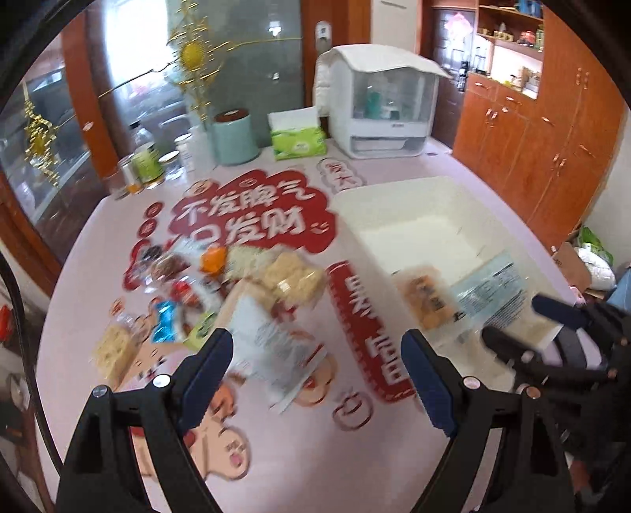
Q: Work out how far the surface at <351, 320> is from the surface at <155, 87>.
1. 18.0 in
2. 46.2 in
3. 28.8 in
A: 3
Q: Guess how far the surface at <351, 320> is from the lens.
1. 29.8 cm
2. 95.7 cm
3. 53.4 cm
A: 1
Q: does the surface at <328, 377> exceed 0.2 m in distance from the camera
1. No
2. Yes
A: 2
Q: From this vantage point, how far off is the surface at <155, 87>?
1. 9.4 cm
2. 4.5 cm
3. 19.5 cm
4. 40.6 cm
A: 4
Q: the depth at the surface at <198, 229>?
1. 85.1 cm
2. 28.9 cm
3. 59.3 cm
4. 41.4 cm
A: 4
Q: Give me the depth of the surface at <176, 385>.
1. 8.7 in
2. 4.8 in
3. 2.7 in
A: 3
